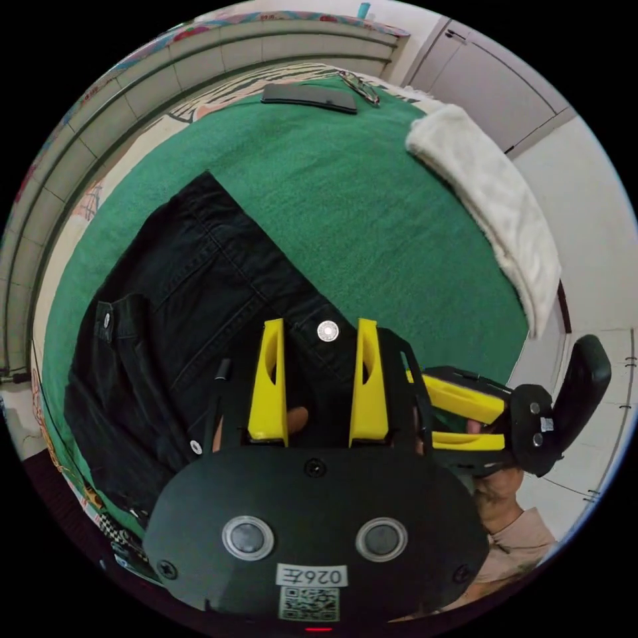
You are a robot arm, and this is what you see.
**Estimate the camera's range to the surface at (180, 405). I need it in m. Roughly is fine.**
Roughly 0.13 m

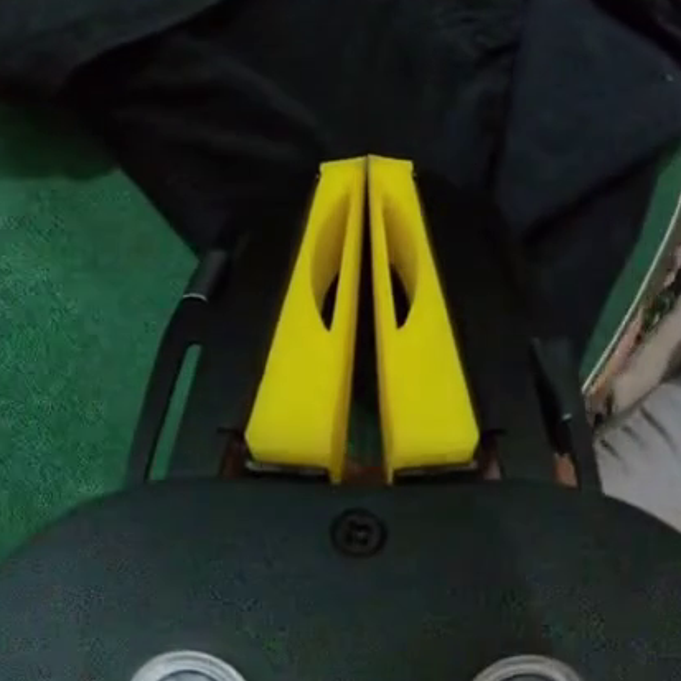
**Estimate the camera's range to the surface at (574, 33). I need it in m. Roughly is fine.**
Roughly 0.16 m

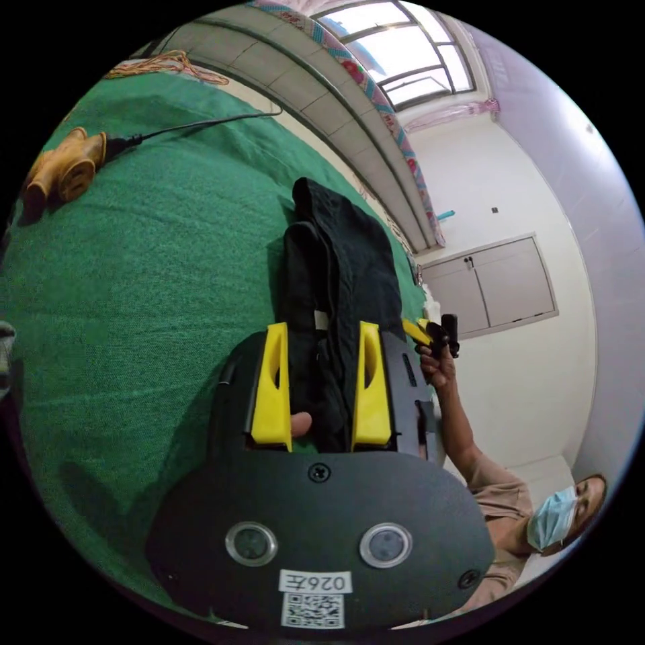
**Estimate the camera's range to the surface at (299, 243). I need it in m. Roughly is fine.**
Roughly 0.18 m

